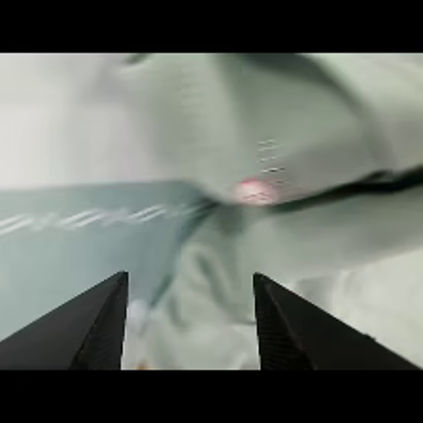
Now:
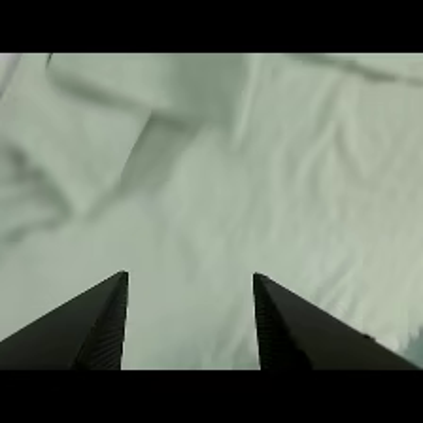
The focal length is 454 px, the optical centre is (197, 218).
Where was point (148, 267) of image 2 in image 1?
[188, 139]
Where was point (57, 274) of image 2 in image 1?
[64, 108]
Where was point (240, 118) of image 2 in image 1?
out of view
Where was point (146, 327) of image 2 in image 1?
[168, 229]
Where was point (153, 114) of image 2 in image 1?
out of view
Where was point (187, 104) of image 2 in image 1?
out of view
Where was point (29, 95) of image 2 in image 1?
out of view
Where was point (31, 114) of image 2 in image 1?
out of view
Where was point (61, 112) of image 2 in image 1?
out of view
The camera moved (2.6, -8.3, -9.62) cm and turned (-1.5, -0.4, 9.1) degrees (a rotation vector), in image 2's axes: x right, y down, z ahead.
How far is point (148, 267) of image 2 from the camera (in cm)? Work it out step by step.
Same point in image 1: (188, 139)
Lens distortion: small
Corrected for the turn = (188, 139) rotated by (1.5, 0.4, -9.1) degrees = (178, 129)
Shift in y = 129 - 267 = -138 px
Pixels from centre = 129 - 218 = -89 px
Depth = (focal length * move down - pixels from centre * move ahead) / shift = (454 * (-8.3) - (-89) * (-9.62)) / (-138) = (-3768.2 - 856.18) / (-138) = -4624.38 / (-138) = 33.5 cm
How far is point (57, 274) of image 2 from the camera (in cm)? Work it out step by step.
Same point in image 1: (64, 108)
Lens distortion: small
Corrected for the turn = (64, 108) rotated by (1.5, 0.4, -9.1) degrees = (50, 118)
Shift in y = 118 - 274 = -156 px
Pixels from centre = 118 - 218 = -100 px
Depth = (focal length * move down - pixels from centre * move ahead) / shift = (454 * (-8.3) - (-100) * (-9.62)) / (-156) = (-3768.2 - 962) / (-156) = -4730.2 / (-156) = 30.3 cm
